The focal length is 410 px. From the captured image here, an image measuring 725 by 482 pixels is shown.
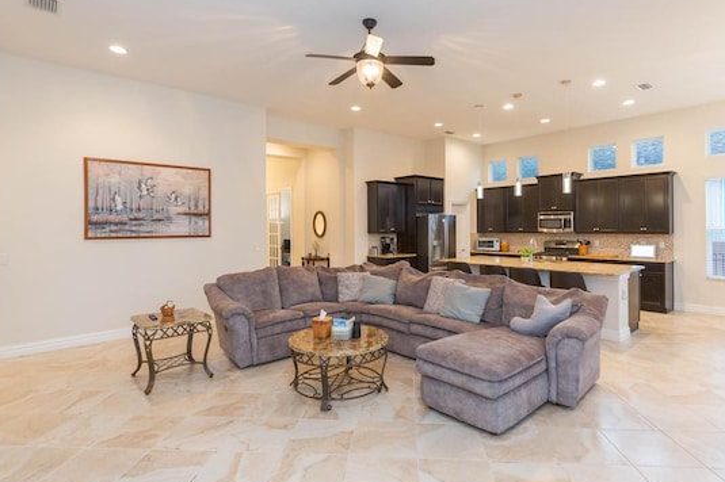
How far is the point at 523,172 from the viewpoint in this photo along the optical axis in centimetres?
882

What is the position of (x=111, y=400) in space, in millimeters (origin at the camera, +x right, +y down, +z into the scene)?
(-2098, 1331, 3578)

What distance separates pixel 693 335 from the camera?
5.16m

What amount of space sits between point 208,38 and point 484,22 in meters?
2.73

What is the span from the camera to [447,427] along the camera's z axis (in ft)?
9.74

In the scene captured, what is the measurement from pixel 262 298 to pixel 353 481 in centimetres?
276

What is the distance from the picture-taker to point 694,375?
3.80 metres

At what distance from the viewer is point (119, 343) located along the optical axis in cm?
524

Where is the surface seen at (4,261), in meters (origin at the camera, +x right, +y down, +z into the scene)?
(-3.94, 0.22, 4.70)

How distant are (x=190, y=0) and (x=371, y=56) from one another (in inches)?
63.1

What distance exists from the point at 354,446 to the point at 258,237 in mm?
4401

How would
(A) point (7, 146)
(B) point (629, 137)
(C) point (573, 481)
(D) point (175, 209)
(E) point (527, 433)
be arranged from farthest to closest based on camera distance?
(B) point (629, 137), (D) point (175, 209), (A) point (7, 146), (E) point (527, 433), (C) point (573, 481)

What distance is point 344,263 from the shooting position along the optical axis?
8088mm

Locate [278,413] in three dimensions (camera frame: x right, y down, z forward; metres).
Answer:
(-0.64, 1.33, 3.24)

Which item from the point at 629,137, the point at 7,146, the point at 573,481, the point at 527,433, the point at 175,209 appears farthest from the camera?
the point at 629,137

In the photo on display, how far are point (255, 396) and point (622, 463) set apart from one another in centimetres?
272

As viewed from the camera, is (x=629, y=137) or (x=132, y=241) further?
(x=629, y=137)

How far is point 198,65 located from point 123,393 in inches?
141

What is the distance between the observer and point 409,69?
488 cm

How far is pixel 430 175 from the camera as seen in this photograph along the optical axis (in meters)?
9.02

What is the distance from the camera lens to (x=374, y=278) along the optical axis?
522 cm

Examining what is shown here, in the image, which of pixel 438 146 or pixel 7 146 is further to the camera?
pixel 438 146

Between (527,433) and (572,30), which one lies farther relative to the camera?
(572,30)
